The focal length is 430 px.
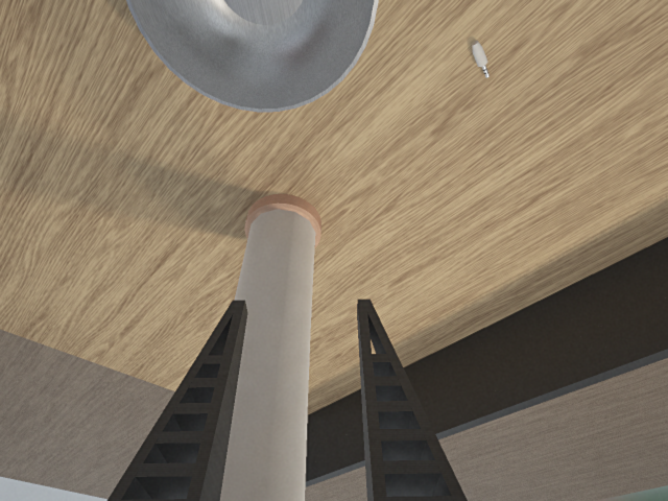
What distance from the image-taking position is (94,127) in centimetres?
43.6

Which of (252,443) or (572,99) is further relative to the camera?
(572,99)

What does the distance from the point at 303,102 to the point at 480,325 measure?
1.528 feet

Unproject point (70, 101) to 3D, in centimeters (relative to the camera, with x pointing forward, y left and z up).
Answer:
(41.7, 25.3, 14.3)

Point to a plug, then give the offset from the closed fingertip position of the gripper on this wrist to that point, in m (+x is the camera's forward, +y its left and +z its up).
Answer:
(480,56), offset (0.225, -0.138, 0.186)

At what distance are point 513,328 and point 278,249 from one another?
15.42 inches

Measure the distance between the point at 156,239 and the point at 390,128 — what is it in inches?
12.66

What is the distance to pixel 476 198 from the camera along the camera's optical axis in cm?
49.5

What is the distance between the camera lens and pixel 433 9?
356 mm

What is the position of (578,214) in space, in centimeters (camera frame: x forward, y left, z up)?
(51.0, -28.8, 4.2)

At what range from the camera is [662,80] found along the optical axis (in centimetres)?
39.6

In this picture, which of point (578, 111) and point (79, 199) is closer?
point (578, 111)

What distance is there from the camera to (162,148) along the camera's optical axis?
452 mm

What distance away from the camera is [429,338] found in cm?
69.7

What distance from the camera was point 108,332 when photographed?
0.694 meters

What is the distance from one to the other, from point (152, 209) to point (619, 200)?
0.540 m

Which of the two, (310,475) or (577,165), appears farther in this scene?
(310,475)

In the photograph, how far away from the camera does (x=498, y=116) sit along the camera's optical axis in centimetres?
42.3
